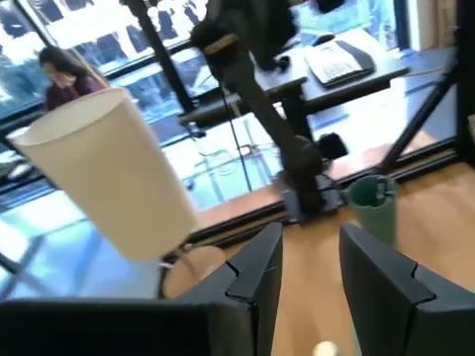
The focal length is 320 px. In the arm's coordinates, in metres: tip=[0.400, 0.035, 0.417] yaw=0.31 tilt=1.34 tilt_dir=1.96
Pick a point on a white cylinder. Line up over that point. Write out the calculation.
White cylinder: pixel (89, 143)
Spot straight below the gripper: below the picture
Gap right in the picture ≈ -0.277 m
Gap up in the picture ≈ 0.281 m
Picture right, in the arm's axes = (cos(yaw), sin(yaw)) = (cos(0.31), sin(0.31)) = (0.952, 0.305)
Picture up, in the arm's axes = (-sin(yaw), cos(yaw)) = (-0.305, 0.952)
Move = gap right · picture right + gap up · picture up = -0.277 · (0.952, 0.305) + 0.281 · (-0.305, 0.952) = (-0.349, 0.183) m
Goal = tip + move = (0.400, 0.035) + (-0.349, 0.183) = (0.051, 0.218) m
Distance to move = √((-0.349)² + 0.183²) = 0.394 m
Lined up already (within 0.02 m)? 0.394 ≥ 0.02, so no
